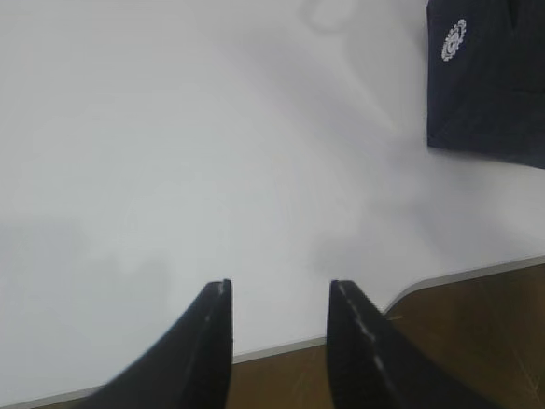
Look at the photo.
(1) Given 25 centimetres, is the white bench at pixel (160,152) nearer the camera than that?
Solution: no
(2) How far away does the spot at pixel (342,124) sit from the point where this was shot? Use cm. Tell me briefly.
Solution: From the viewpoint of this photo, the spot at pixel (342,124) is 43.2 centimetres away.
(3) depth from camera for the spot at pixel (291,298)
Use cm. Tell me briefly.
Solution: The spot at pixel (291,298) lies at roughly 34.3 centimetres from the camera.
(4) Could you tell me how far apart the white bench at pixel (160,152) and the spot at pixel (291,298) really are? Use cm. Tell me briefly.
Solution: The white bench at pixel (160,152) and the spot at pixel (291,298) are 18.7 centimetres apart.
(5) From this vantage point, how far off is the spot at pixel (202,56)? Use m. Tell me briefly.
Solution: The spot at pixel (202,56) has a depth from the camera of 0.496 metres.
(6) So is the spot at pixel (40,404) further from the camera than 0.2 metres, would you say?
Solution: yes
